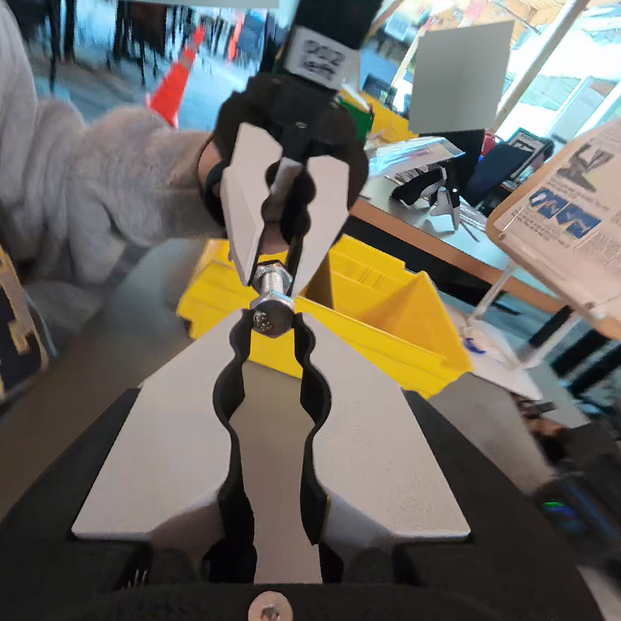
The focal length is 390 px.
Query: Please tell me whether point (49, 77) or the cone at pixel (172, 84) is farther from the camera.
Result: the cone at pixel (172, 84)
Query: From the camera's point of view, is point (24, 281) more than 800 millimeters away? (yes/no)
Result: no
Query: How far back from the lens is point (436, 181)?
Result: about 88.3 centimeters
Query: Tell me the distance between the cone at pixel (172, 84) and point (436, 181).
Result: about 312.6 centimeters
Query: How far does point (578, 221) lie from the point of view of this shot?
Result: about 65.8 centimeters
